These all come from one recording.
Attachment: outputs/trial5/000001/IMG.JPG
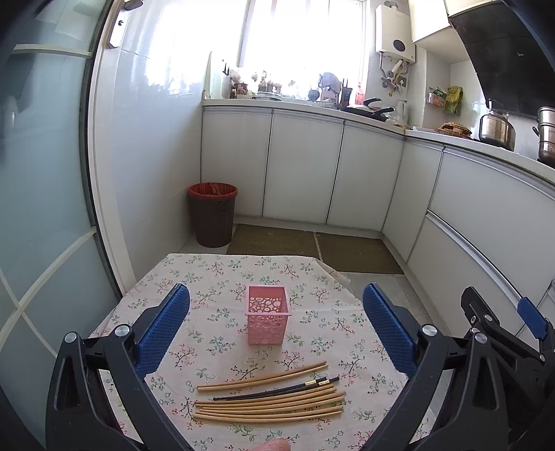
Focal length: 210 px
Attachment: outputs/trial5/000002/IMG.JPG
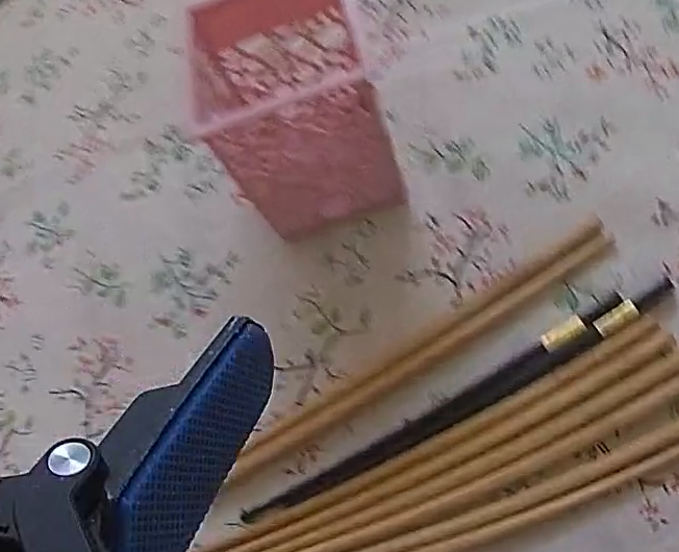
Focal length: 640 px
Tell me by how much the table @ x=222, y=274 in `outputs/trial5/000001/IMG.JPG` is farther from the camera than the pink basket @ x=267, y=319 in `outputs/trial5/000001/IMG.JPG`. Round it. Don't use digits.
twenty-one centimetres
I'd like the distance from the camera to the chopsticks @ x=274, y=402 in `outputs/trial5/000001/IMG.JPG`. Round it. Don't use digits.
twenty-six centimetres
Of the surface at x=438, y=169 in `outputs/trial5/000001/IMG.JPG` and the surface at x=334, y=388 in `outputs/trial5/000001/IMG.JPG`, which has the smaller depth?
the surface at x=334, y=388 in `outputs/trial5/000001/IMG.JPG`
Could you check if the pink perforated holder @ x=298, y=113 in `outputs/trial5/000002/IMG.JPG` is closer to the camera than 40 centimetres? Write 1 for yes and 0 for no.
1
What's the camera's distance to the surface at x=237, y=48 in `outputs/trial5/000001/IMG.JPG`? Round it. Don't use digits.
one hundred thirty-one centimetres
